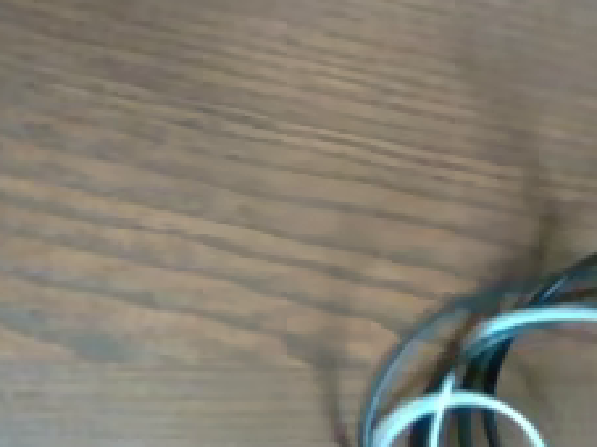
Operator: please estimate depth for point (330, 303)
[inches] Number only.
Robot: 13.2
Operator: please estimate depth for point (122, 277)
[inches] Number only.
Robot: 11.6
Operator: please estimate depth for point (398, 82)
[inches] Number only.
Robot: 14.2
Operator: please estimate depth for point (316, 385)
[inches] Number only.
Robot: 13.0
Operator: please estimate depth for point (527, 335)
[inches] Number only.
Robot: 15.0
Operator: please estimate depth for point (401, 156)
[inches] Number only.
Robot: 14.1
